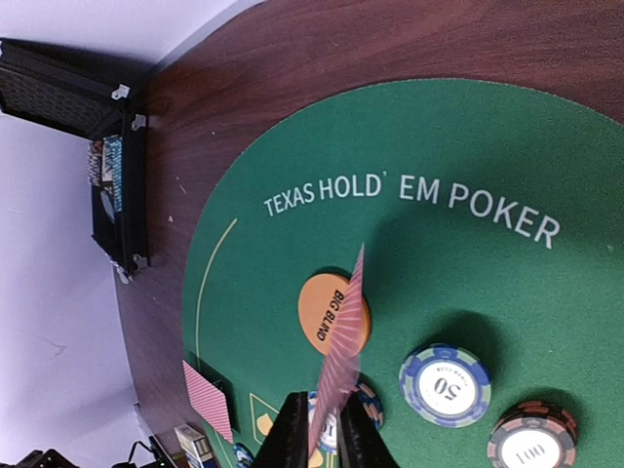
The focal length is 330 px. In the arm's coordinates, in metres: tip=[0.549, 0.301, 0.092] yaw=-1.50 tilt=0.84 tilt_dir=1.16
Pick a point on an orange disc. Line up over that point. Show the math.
Orange disc: at (322, 297)
Where the gripper would land: (413, 351)
Error right in the image ≈ -0.060 m
Error up in the image ≈ 0.013 m
Image right, in the arm's axes = (cos(yaw), sin(yaw)) = (cos(-1.50), sin(-1.50)) = (0.071, -0.997)
Image up, in the arm's axes = (-sin(yaw), cos(yaw)) = (0.997, 0.071)
Move = error right * image right + error up * image up = -0.060 * (0.071, -0.997) + 0.013 * (0.997, 0.071) = (0.009, 0.061) m
Goal = tip + move = (0.549, 0.301) + (0.009, 0.061) = (0.558, 0.362) m
Length of the move = sqrt(0.009^2 + 0.061^2) = 0.062 m
Lined up before moving (within 0.02 m)? 0.062 >= 0.02, so no
